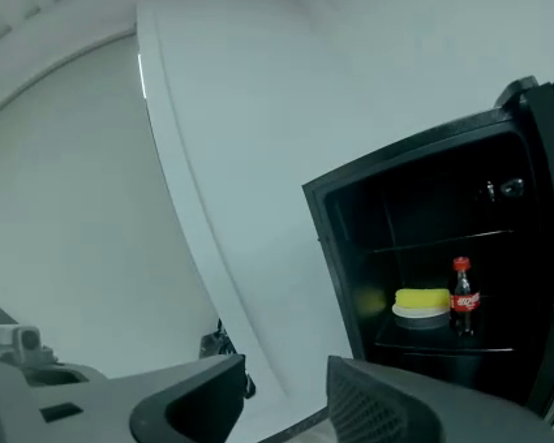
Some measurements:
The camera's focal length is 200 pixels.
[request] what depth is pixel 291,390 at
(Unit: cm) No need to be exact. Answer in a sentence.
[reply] Pixel 291,390 sits 68 centimetres from the camera.
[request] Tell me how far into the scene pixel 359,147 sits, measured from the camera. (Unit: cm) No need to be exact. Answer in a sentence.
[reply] Pixel 359,147 lies at roughly 89 centimetres from the camera.
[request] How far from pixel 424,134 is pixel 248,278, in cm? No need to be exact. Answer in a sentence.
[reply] Taking depth into account, pixel 248,278 and pixel 424,134 are 66 centimetres apart.
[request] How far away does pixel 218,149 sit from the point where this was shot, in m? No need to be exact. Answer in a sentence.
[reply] In camera coordinates, pixel 218,149 has a depth of 0.75 metres.
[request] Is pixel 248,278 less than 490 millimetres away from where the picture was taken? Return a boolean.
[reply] false
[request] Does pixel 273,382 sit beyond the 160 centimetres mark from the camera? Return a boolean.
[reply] false
